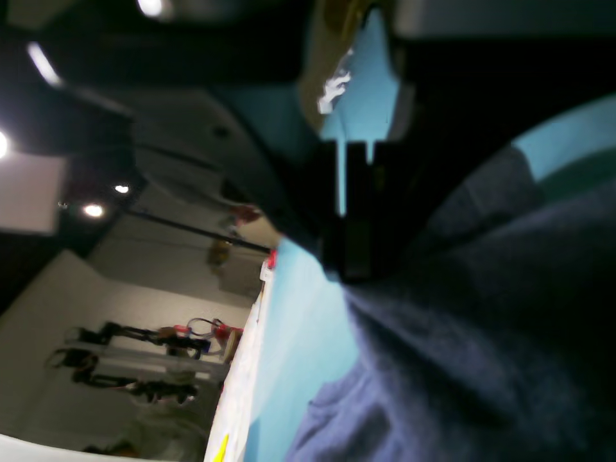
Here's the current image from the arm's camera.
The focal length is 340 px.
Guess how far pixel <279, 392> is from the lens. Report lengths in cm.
49.7 cm
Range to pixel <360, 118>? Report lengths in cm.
49.0 cm
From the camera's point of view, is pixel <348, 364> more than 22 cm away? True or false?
true
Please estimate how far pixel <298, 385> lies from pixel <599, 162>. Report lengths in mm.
377 mm
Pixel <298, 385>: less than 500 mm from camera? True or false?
true
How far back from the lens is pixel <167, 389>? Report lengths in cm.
164.7 cm
